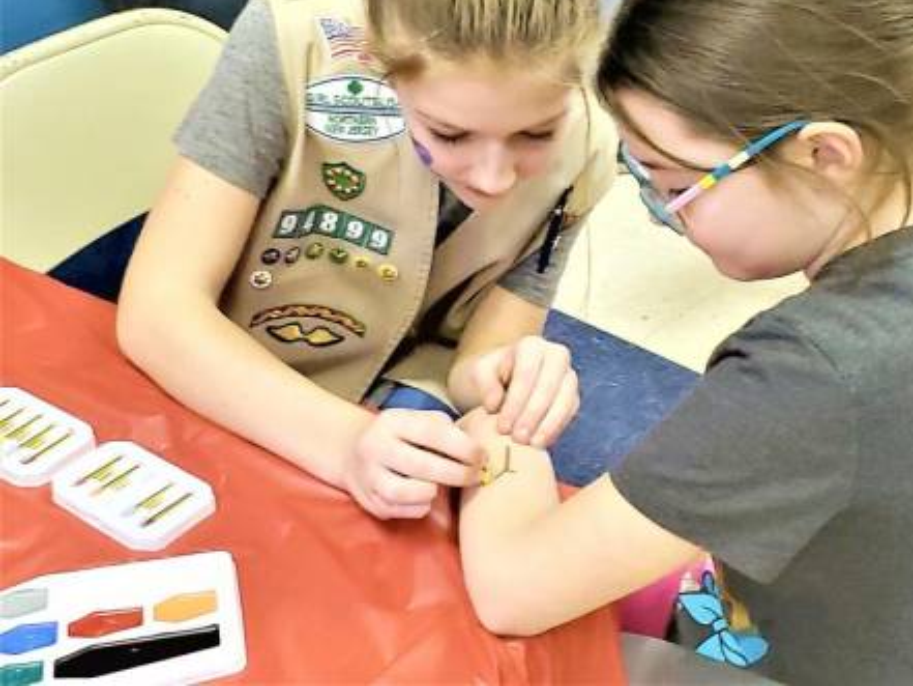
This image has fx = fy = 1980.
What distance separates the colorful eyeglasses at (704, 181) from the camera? ~1159 millimetres.
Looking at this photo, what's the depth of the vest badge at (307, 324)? ~1430 millimetres.
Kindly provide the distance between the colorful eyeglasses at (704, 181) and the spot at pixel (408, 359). ~401 millimetres.
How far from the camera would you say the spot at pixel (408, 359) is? ~1481 millimetres.
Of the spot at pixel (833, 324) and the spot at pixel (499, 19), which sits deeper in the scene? The spot at pixel (499, 19).
